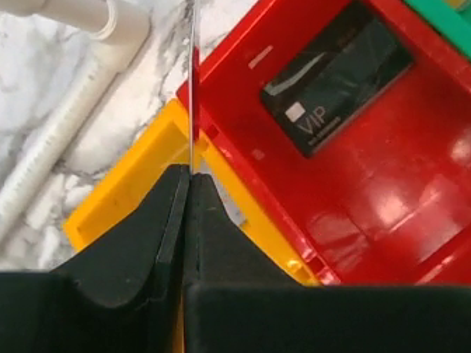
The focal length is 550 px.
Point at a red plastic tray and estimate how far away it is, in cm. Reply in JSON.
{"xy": [440, 182], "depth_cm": 31.2}
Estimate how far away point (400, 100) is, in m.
0.325
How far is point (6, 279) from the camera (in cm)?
3.4
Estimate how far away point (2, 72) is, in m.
0.514
